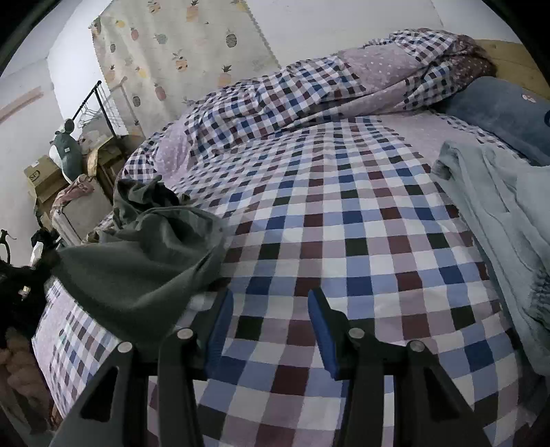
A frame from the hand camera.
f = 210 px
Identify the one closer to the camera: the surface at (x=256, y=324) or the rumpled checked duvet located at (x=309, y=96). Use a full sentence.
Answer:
Of the two, the surface at (x=256, y=324) and the rumpled checked duvet located at (x=309, y=96), the one nearest the camera is the surface at (x=256, y=324).
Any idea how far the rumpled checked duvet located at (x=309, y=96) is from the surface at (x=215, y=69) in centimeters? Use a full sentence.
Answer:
The distance from the rumpled checked duvet located at (x=309, y=96) to the surface at (x=215, y=69) is 80.0 centimetres.
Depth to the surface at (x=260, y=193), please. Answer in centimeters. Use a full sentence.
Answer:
Seen from the camera, the surface at (x=260, y=193) lies at a depth of 35.9 centimetres.
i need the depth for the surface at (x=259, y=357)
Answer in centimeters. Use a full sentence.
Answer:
The camera sees the surface at (x=259, y=357) at a depth of 15.1 centimetres.
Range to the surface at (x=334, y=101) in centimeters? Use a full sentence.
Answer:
The distance from the camera to the surface at (x=334, y=101) is 52.8 centimetres.
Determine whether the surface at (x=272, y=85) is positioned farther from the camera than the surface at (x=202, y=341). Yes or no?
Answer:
Yes
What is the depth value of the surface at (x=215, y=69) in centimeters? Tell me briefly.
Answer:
The surface at (x=215, y=69) sits 90.6 centimetres from the camera.
